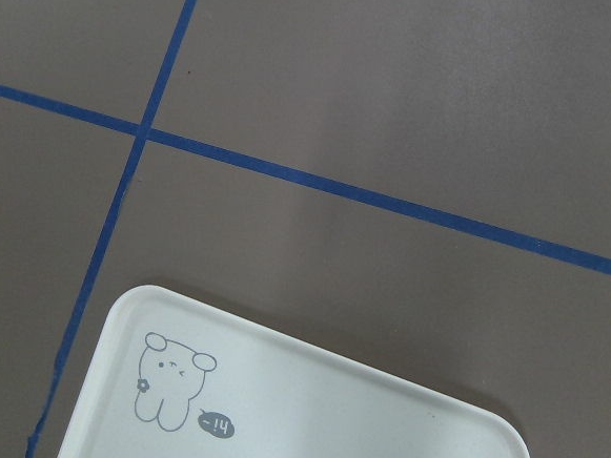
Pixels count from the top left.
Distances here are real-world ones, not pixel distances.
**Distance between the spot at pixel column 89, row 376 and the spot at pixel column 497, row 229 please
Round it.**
32 centimeters

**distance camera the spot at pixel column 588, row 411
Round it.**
31 centimeters

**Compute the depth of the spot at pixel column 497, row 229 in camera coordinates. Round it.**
34 centimeters

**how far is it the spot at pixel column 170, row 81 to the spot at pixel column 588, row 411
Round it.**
39 centimeters

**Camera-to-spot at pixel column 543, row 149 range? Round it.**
34 centimeters

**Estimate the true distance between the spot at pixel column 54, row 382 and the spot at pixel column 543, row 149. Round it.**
41 centimeters

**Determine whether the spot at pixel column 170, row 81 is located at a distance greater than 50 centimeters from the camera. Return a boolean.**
false

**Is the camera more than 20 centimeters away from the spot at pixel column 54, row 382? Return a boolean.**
true

